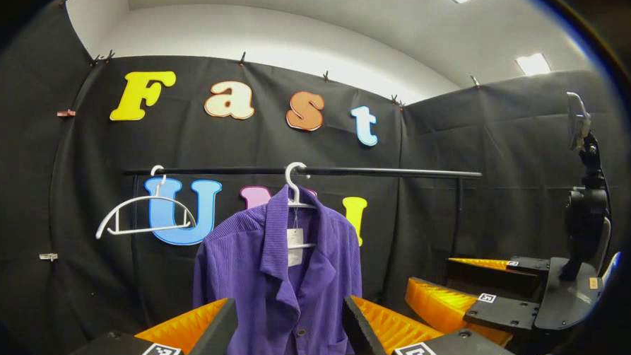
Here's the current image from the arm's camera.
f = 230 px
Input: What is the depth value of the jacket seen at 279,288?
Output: Approx. 36.3 cm.
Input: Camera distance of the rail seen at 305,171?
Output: Approx. 47.0 cm.
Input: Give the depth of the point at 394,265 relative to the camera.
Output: Approx. 114.9 cm.
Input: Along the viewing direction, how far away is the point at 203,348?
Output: Approx. 6.5 cm.
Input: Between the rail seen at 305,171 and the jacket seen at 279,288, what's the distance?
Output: Approx. 27.1 cm.
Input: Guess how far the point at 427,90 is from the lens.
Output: Approx. 199.8 cm.
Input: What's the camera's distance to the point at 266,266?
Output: Approx. 35.6 cm.
